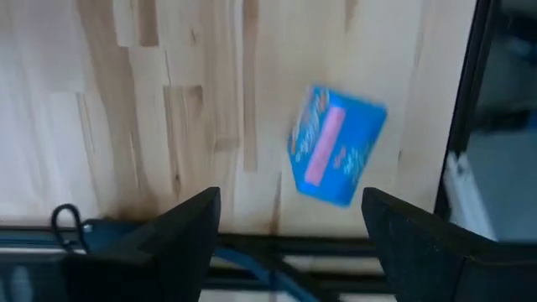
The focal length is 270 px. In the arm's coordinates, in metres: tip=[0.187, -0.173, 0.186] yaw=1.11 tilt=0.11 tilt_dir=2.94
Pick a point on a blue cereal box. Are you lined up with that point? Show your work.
Blue cereal box: at (336, 145)
Going straight down, the gripper lands at: (285, 127)
Error right in the picture ≈ 0.031 m
Error up in the picture ≈ 0.007 m, ignoring height (the point only appears below the landing spot because of the viewpoint)
Picture right, in the arm's axes = (cos(yaw), sin(yaw)) = (cos(1.11), sin(1.11)) = (0.445, 0.896)
Picture up, in the arm's axes = (-sin(yaw), cos(yaw)) = (-0.896, 0.445)
Move = error right × picture right + error up × picture up = 0.031 × (0.445, 0.896) + 0.007 × (-0.896, 0.445) = (0.008, 0.031) m
Target = tip + move = (0.187, -0.173) + (0.008, 0.031) = (0.195, -0.142) m
Distance to move = √(0.008² + 0.031²) = 0.032 m
Lined up (within 0.02 m)? 0.032 ≥ 0.02, so no
